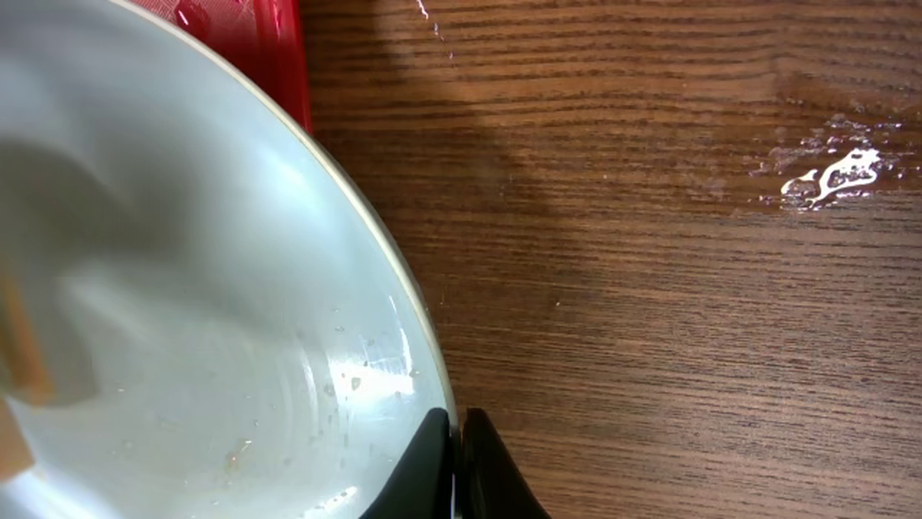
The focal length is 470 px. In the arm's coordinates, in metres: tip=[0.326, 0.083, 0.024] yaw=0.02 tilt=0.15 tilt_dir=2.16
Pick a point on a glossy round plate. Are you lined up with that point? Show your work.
Glossy round plate: pixel (203, 265)
Going straight down, the gripper lands at: (467, 349)
Gap right in the picture ≈ -0.063 m
Gap up in the picture ≈ 0.026 m
Picture right, in the arm's axes = (cos(yaw), sin(yaw)) = (cos(0.02), sin(0.02)) = (1.000, 0.020)
Picture up, in the arm's axes = (-sin(yaw), cos(yaw)) = (-0.020, 1.000)
Move = gap right · picture right + gap up · picture up = -0.063 · (1.000, 0.020) + 0.026 · (-0.020, 1.000) = (-0.064, 0.025) m
New position = tip + move = (0.326, 0.083) + (-0.064, 0.025) = (0.262, 0.108) m
Length of the move = √((-0.064)² + 0.025²) = 0.069 m
Lined up (within 0.02 m)? 0.069 ≥ 0.02, so no
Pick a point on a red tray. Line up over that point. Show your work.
Red tray: pixel (248, 28)
Going straight down, the gripper lands at: (467, 349)
Gap right in the picture ≈ -0.050 m
Gap up in the picture ≈ 0.080 m
Picture right, in the arm's axes = (cos(yaw), sin(yaw)) = (cos(0.02), sin(0.02)) = (1.000, 0.020)
Picture up, in the arm's axes = (-sin(yaw), cos(yaw)) = (-0.020, 1.000)
Move = gap right · picture right + gap up · picture up = -0.050 · (1.000, 0.020) + 0.080 · (-0.020, 1.000) = (-0.052, 0.079) m
New position = tip + move = (0.326, 0.083) + (-0.052, 0.079) = (0.274, 0.162) m
Length of the move = √((-0.052)² + 0.079²) = 0.095 m
Lined up to begin with (within 0.02 m)? 0.095 ≥ 0.02, so no
